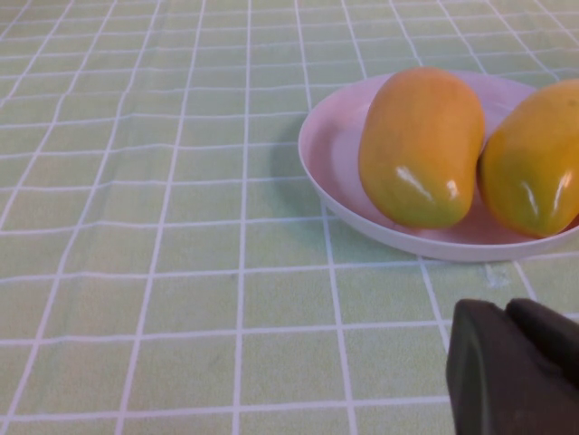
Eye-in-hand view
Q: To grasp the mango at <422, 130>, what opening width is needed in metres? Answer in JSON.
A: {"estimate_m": 0.064}
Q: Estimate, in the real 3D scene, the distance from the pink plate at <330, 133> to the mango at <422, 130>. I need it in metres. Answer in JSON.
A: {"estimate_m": 0.105}
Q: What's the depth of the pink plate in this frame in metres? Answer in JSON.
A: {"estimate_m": 0.375}
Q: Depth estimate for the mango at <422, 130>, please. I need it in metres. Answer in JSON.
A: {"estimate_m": 0.280}
